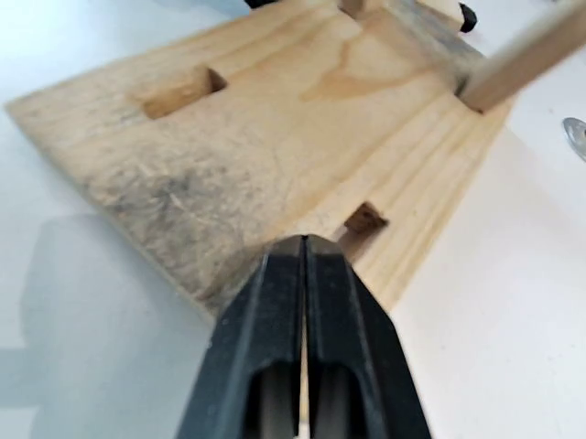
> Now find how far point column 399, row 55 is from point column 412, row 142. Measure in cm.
Straight line: 7.0 centimetres.
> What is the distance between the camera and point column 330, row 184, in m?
Somewhere near 0.116 metres.
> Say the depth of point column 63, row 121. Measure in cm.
It's 9.3 centimetres away.
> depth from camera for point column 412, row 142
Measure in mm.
Close to 144 millimetres.
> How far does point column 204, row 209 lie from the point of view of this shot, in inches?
It's about 3.7 inches away.
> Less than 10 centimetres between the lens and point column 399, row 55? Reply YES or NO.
NO
